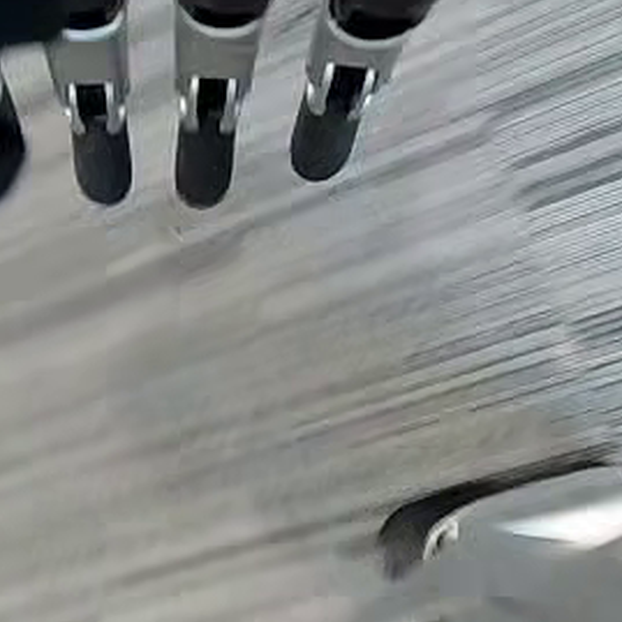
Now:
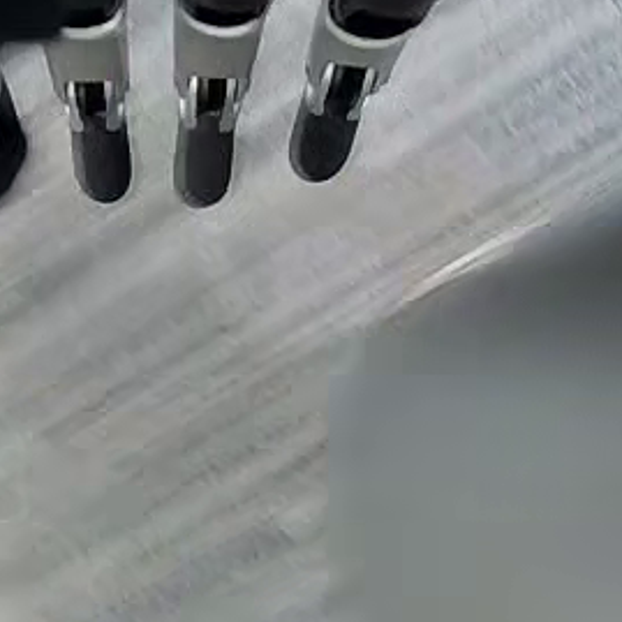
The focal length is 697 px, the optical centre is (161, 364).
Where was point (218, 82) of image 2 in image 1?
on the gripper
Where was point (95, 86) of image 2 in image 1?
on the gripper
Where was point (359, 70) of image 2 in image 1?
on the gripper
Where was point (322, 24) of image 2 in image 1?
on the gripper
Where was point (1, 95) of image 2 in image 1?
on the gripper
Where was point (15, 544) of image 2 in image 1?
out of view
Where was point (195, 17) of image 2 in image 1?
on the gripper
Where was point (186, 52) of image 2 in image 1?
on the gripper
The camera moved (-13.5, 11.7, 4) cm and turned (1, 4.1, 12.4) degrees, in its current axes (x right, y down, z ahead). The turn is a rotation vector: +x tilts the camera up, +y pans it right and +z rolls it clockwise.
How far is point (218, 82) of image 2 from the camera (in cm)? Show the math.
In image 1: it moves with the camera, so can't triangulate
Depth by eye ≈ 15.2 cm
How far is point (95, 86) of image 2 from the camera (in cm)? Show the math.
In image 1: it moves with the camera, so can't triangulate
Depth by eye ≈ 14.8 cm
